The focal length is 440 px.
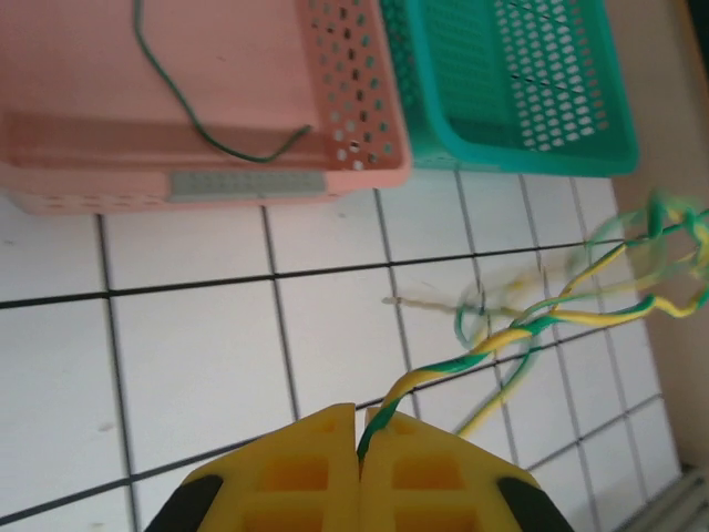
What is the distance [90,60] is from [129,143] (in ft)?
0.17

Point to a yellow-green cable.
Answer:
(442, 369)

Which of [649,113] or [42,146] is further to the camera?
[649,113]

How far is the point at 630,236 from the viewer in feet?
1.91

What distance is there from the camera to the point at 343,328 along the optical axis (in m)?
0.32

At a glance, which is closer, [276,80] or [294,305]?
[294,305]

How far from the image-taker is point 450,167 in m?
0.38

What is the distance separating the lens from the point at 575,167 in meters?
0.33

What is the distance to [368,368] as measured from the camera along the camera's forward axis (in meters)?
0.32

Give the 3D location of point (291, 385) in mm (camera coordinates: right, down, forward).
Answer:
(-40, 77, 289)

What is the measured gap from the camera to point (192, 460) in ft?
0.82

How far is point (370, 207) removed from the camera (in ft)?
1.15

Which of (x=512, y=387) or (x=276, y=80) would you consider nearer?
(x=276, y=80)

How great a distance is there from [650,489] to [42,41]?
0.69 m

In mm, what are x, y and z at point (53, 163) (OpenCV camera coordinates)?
(-162, -57, 235)

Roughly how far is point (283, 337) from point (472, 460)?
0.765 feet

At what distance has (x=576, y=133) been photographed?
16.67 inches

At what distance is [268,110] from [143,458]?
0.23 m
